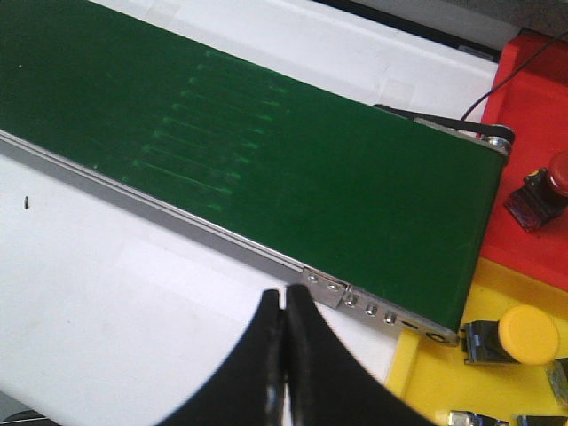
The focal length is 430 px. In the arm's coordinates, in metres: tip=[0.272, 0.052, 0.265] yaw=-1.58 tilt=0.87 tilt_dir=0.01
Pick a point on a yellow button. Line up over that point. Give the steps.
Yellow button: at (515, 336)
Where the gripper would land: (298, 403)
Error right in the picture ≈ 0.140 m
Error up in the picture ≈ 0.028 m
Picture right, in the arm's axes = (cos(yaw), sin(yaw)) = (cos(-1.58), sin(-1.58)) = (-0.009, -1.000)
Picture up, in the arm's axes = (-sin(yaw), cos(yaw)) = (1.000, -0.009)
Move = error right × picture right + error up × picture up = 0.140 × (-0.009, -1.000) + 0.028 × (1.000, -0.009) = (0.027, -0.140) m
Goal = tip + move = (0.272, 0.052) + (0.027, -0.140) = (0.299, -0.088) m
Length of the move = √(0.027² + (-0.140)²) = 0.143 m
Lined up already (within 0.02 m)? 0.143 ≥ 0.02, so no
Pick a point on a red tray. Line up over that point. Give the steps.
Red tray: at (532, 106)
Where the gripper would land: (298, 403)
Error right in the picture ≈ 0.251 m
Error up in the picture ≈ 0.268 m
Picture right, in the arm's axes = (cos(yaw), sin(yaw)) = (cos(-1.58), sin(-1.58)) = (-0.009, -1.000)
Picture up, in the arm's axes = (-sin(yaw), cos(yaw)) = (1.000, -0.009)
Move = error right × picture right + error up × picture up = 0.251 × (-0.009, -1.000) + 0.268 × (1.000, -0.009) = (0.266, -0.253) m
Goal = tip + move = (0.272, 0.052) + (0.266, -0.253) = (0.538, -0.201) m
Length of the move = √(0.266² + (-0.253)²) = 0.367 m
Lined up already (within 0.02 m)? 0.367 ≥ 0.02, so no
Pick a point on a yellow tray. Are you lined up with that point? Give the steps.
Yellow tray: at (427, 373)
Where the gripper would land: (298, 403)
Error right in the picture ≈ 0.101 m
Error up in the picture ≈ 0.019 m
Picture right, in the arm's axes = (cos(yaw), sin(yaw)) = (cos(-1.58), sin(-1.58)) = (-0.009, -1.000)
Picture up, in the arm's axes = (-sin(yaw), cos(yaw)) = (1.000, -0.009)
Move = error right × picture right + error up × picture up = 0.101 × (-0.009, -1.000) + 0.019 × (1.000, -0.009) = (0.018, -0.101) m
Goal = tip + move = (0.272, 0.052) + (0.018, -0.101) = (0.290, -0.049) m
Length of the move = √(0.018² + (-0.101)²) = 0.103 m
Lined up (within 0.02 m)? 0.103 ≥ 0.02, so no
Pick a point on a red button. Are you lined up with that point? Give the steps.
Red button: at (540, 198)
Where the gripper would land: (298, 403)
Error right in the picture ≈ 0.204 m
Error up in the picture ≈ 0.142 m
Picture right, in the arm's axes = (cos(yaw), sin(yaw)) = (cos(-1.58), sin(-1.58)) = (-0.009, -1.000)
Picture up, in the arm's axes = (-sin(yaw), cos(yaw)) = (1.000, -0.009)
Move = error right × picture right + error up × picture up = 0.204 × (-0.009, -1.000) + 0.142 × (1.000, -0.009) = (0.140, -0.205) m
Goal = tip + move = (0.272, 0.052) + (0.140, -0.205) = (0.412, -0.153) m
Length of the move = √(0.140² + (-0.205)²) = 0.248 m
Lined up (within 0.02 m)? 0.248 ≥ 0.02, so no
